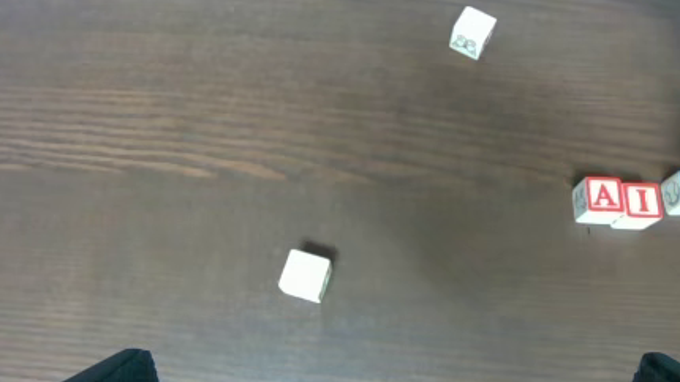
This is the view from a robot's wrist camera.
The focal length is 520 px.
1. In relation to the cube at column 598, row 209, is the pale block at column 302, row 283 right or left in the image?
left
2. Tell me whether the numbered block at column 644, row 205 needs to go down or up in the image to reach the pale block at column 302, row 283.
down
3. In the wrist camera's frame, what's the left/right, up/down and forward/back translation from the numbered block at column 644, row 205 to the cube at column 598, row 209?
left 37 mm, down 2 mm and back 2 mm
